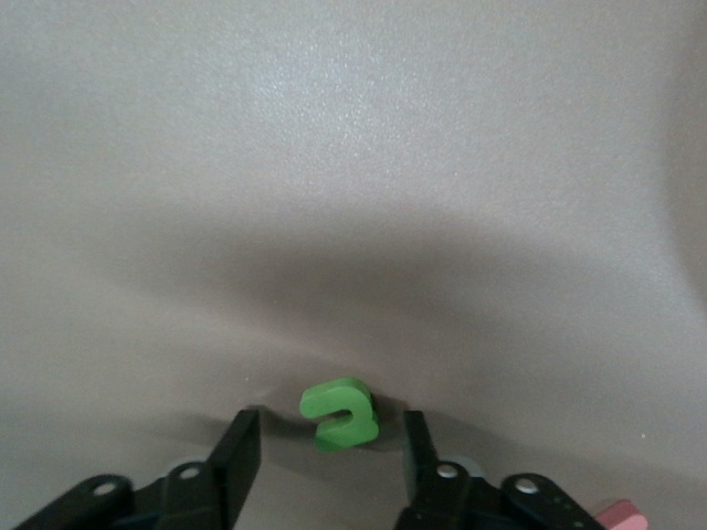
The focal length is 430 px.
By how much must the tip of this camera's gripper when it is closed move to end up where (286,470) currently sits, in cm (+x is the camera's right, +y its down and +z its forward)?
(-1.6, 1.4, -0.3)

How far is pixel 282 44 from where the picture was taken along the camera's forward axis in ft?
0.428

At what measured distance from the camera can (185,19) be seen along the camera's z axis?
12.9cm

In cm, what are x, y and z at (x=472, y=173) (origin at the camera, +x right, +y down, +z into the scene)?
(3.7, -3.1, 13.7)

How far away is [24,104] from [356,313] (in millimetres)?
126

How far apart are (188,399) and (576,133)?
160mm

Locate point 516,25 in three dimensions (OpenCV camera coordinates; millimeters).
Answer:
(48, -74, 128)

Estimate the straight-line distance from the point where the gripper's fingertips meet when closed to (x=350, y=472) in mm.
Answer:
17

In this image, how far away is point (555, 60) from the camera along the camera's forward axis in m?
0.130

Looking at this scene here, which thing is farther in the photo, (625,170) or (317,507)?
(317,507)

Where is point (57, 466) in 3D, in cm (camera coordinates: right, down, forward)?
(-11.4, 7.5, 16.2)

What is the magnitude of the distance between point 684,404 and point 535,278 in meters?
0.074

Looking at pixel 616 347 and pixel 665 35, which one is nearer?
pixel 665 35

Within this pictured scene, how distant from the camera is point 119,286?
0.483 ft

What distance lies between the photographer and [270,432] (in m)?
0.158

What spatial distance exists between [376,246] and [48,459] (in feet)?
0.488

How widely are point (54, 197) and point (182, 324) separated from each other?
0.194ft

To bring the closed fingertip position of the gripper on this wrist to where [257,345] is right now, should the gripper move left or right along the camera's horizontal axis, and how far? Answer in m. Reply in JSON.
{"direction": "left", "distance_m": 0.024}

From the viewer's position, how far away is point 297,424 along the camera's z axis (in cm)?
15.7

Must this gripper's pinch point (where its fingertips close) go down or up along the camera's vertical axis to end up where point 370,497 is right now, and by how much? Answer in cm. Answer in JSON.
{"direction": "down", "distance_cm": 2.5}

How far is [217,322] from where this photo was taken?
14.9cm

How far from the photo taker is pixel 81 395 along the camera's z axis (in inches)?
6.14

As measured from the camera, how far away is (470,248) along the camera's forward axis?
14.2cm

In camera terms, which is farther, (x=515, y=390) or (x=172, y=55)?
(x=515, y=390)

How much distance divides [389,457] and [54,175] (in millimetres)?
152
